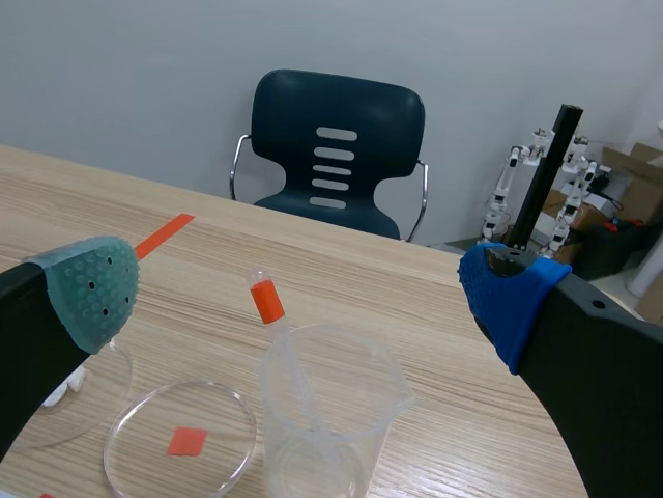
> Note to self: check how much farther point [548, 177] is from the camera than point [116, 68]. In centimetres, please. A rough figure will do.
56 centimeters
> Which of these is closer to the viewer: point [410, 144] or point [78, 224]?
Point [78, 224]
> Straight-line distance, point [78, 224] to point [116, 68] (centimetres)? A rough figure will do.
70 centimeters
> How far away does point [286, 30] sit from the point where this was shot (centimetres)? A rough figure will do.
106 centimeters
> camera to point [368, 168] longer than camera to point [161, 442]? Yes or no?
Yes
